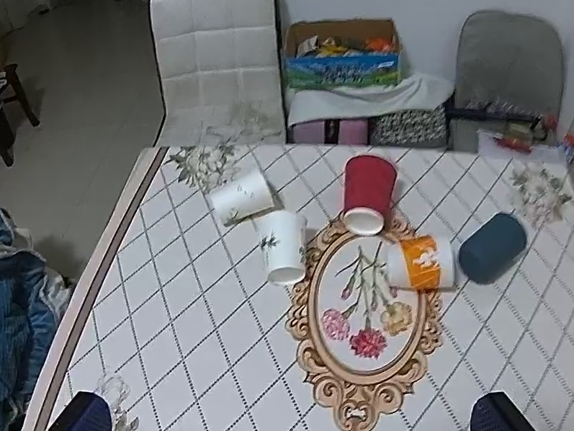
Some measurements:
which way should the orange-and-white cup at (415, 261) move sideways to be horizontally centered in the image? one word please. left
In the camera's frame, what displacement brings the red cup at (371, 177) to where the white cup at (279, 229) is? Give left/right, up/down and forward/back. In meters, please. left by 0.144 meters, down by 0.086 meters, back by 0.043 meters
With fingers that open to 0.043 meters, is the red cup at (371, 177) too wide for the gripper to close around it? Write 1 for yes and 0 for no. 1
